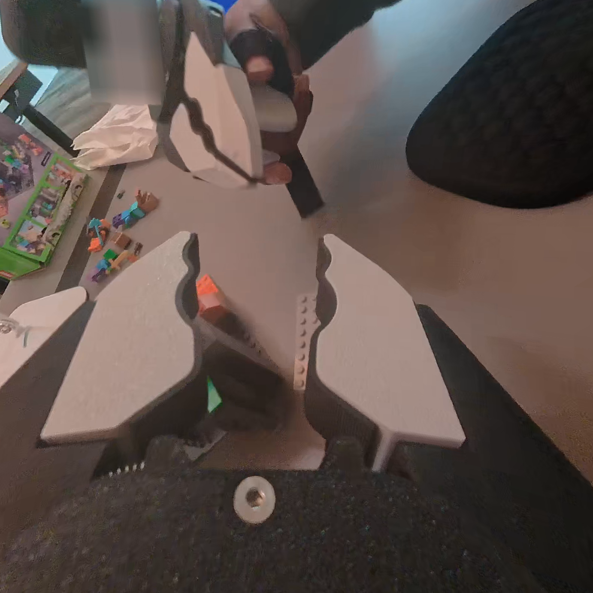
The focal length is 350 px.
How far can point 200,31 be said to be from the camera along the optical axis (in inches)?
6.29

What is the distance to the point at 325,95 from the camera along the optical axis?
0.36 metres

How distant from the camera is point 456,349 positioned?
0.280 ft

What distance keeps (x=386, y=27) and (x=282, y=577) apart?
47.0 centimetres

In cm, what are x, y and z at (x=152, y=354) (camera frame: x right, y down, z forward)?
(-3.2, 1.2, 7.4)

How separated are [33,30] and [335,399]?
23.9 cm

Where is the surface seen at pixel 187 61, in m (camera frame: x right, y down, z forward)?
(-0.062, -0.132, 0.176)

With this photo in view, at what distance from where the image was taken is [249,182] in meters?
0.16

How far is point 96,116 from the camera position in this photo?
9.253ft

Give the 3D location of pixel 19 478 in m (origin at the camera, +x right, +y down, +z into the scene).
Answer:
(-0.044, 0.028, 0.053)

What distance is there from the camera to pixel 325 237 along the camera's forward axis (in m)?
0.12

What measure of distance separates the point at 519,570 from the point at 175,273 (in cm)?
9.0

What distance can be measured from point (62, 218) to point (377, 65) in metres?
0.48

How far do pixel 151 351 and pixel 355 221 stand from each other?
0.22 m

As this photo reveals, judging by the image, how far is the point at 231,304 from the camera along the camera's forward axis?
288mm

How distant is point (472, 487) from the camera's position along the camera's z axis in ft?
0.20

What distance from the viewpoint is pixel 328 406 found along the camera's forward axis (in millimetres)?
74
